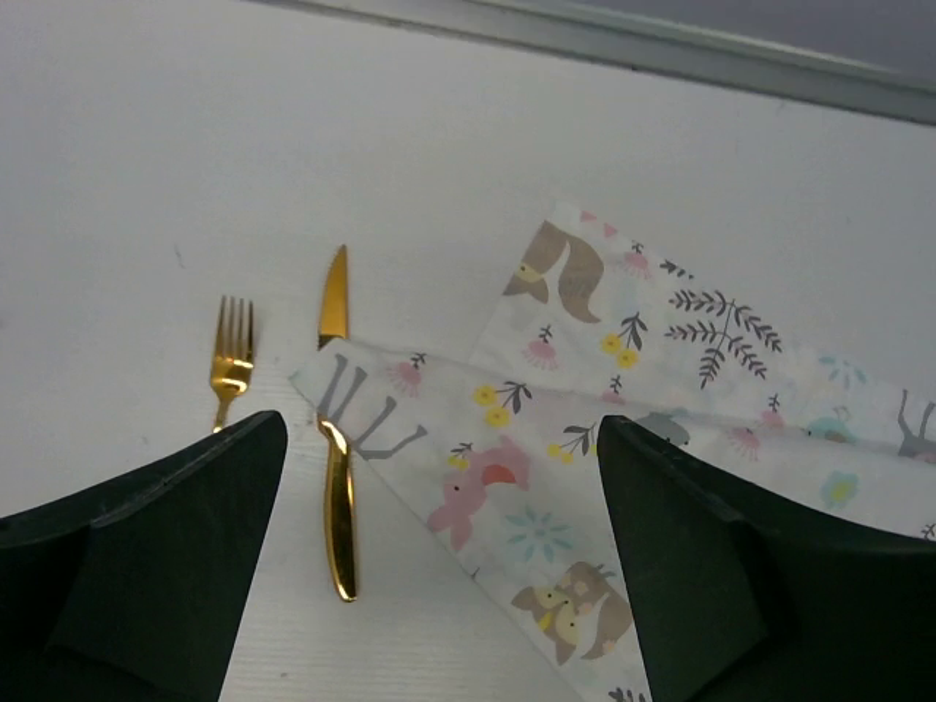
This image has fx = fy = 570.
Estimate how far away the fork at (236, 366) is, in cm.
35.1
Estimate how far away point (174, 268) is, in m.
0.36
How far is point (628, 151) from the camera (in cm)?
41.2
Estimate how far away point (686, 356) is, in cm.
38.8
